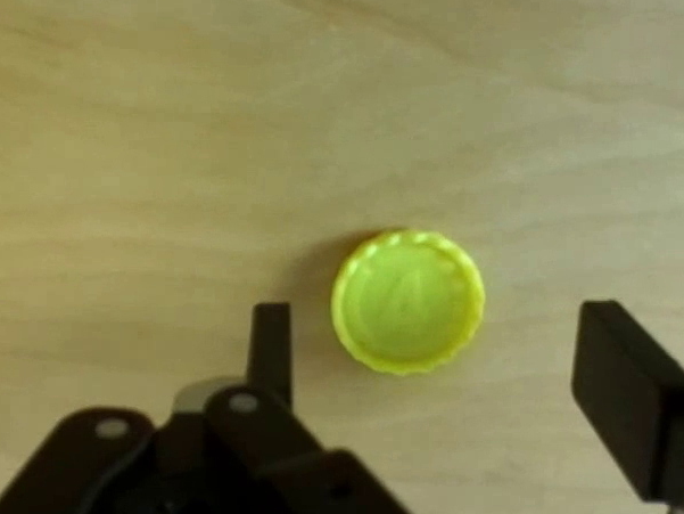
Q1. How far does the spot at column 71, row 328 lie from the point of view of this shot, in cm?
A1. 17.4 centimetres

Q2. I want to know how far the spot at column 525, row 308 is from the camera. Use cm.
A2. 18.0 centimetres

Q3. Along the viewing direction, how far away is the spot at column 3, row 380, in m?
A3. 0.177 metres

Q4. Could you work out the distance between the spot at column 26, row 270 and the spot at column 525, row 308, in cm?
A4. 10.5 centimetres

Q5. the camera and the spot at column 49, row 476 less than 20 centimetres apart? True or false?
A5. True

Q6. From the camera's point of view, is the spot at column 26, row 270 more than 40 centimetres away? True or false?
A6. False

